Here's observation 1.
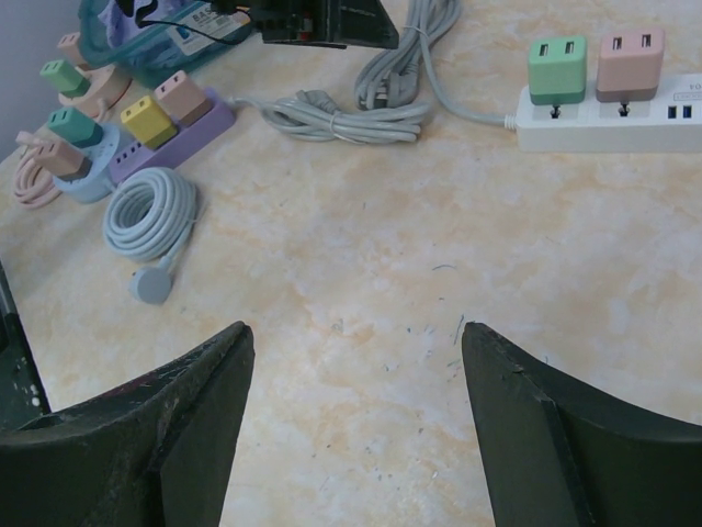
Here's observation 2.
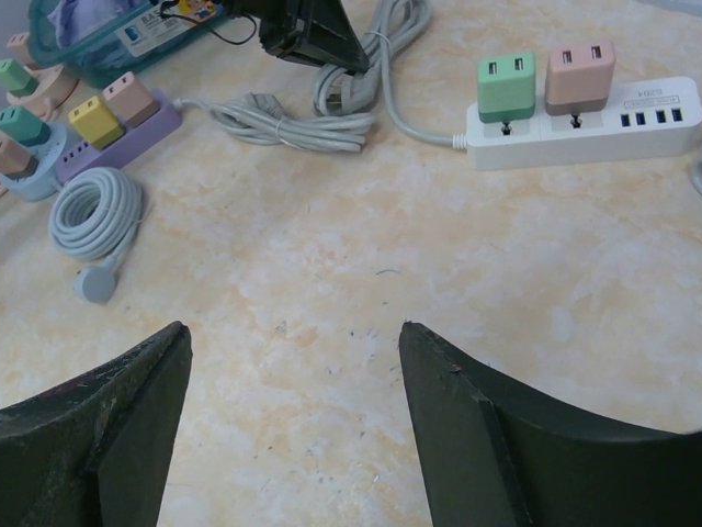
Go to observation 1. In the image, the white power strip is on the right.
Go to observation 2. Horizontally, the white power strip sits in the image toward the right.
